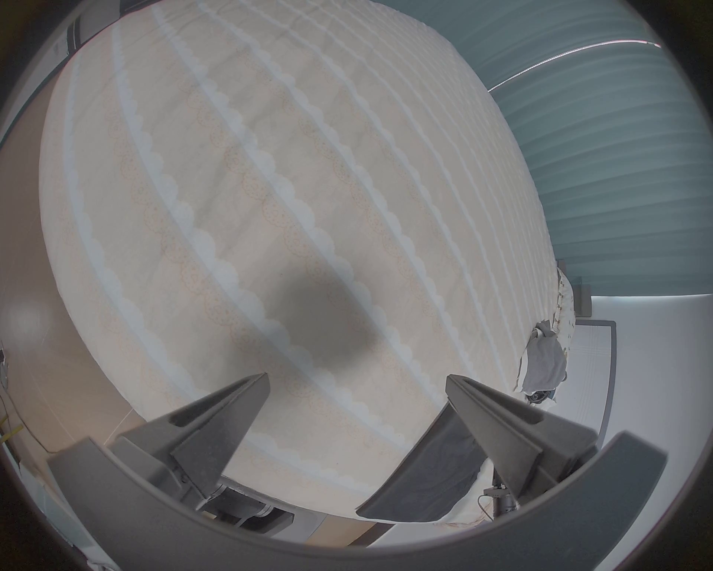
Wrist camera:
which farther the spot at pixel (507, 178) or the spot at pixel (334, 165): spot at pixel (507, 178)
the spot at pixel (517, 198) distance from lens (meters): 0.454
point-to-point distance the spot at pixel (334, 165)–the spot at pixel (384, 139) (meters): 0.087
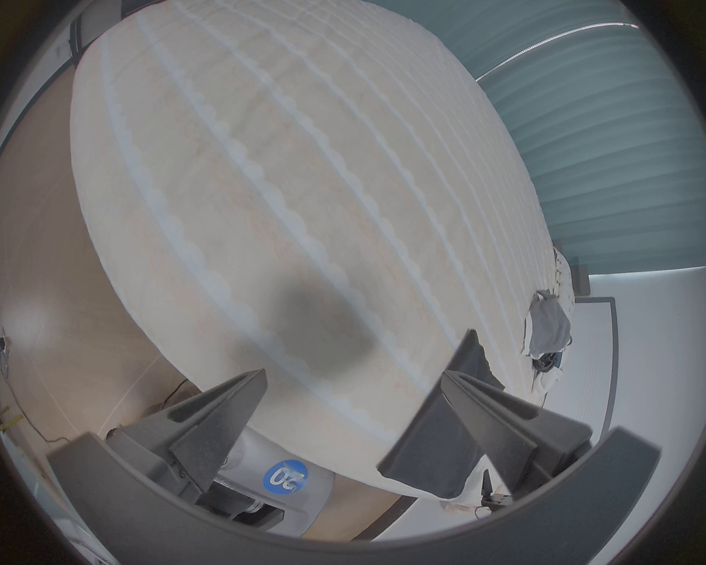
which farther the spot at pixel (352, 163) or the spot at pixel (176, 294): spot at pixel (352, 163)
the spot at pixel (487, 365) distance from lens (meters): 0.268
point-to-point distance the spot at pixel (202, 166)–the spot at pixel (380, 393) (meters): 0.261
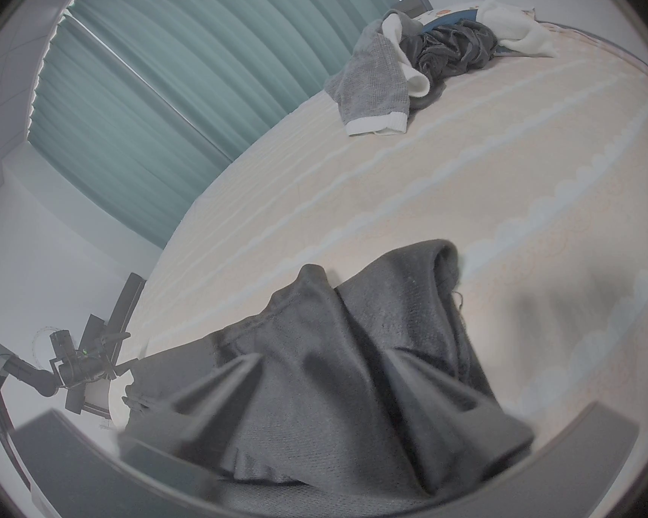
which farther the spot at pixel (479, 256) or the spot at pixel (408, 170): spot at pixel (408, 170)
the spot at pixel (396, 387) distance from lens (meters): 0.075
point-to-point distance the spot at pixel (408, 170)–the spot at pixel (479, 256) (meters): 0.104
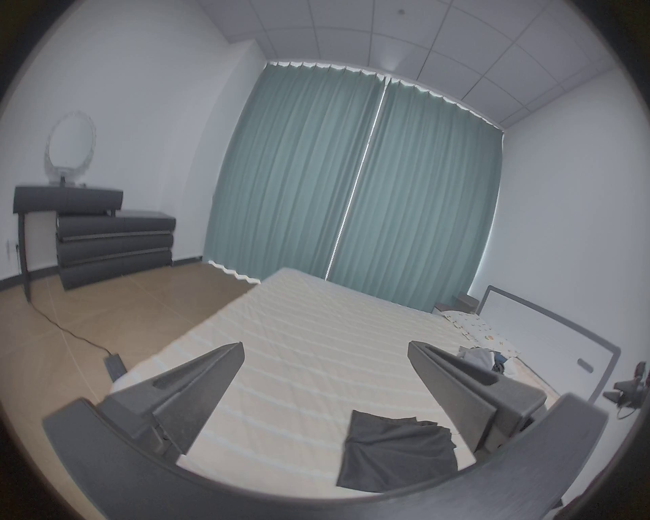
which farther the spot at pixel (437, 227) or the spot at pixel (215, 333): spot at pixel (437, 227)
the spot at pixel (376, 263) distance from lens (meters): 1.830
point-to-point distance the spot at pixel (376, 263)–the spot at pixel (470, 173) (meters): 1.545
